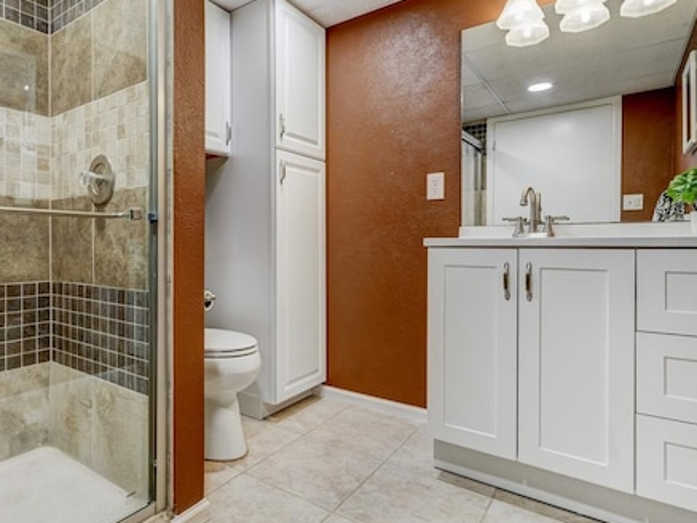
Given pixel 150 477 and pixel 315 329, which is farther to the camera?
pixel 315 329

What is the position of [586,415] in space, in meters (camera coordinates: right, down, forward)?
(0.71, 0.46, 1.48)

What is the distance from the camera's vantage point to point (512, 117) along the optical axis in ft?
6.72

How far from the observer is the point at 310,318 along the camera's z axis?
2.39 m

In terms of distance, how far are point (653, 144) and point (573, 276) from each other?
0.74 meters

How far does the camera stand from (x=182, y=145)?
1.30 metres

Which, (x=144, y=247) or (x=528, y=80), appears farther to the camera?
(x=528, y=80)

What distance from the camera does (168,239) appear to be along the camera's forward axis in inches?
50.6

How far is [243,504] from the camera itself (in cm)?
147

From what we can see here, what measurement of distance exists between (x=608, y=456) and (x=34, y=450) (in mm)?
1894

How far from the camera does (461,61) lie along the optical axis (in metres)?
2.11

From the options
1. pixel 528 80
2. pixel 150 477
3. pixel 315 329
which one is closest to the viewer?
pixel 150 477

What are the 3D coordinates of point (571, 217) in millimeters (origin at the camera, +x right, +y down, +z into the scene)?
(895, -185, 1940)

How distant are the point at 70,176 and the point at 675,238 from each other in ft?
6.41

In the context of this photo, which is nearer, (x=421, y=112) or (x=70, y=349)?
(x=70, y=349)

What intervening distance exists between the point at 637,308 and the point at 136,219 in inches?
59.7

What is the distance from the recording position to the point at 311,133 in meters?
2.37

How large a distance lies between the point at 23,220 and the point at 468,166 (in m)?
1.89

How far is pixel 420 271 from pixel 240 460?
3.85ft

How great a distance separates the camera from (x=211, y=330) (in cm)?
200

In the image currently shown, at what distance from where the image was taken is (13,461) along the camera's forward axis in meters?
1.45

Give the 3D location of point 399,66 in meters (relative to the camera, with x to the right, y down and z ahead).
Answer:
(0.25, -0.99, 2.26)

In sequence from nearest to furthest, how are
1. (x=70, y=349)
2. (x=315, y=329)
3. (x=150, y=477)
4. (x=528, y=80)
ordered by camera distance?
1. (x=150, y=477)
2. (x=70, y=349)
3. (x=528, y=80)
4. (x=315, y=329)
